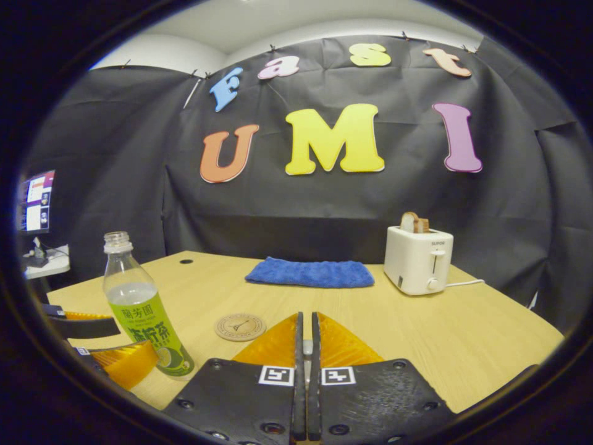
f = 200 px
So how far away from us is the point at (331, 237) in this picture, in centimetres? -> I'd say 66.5 centimetres.
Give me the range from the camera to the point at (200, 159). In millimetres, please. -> Estimated at 887 millimetres.
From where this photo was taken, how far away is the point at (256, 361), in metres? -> Roughly 0.075 metres from the viewpoint.
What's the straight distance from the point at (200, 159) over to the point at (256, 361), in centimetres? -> Estimated: 104.6 centimetres.
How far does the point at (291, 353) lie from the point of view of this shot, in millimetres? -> About 84 millimetres.
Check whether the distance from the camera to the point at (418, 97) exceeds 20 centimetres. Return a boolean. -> True
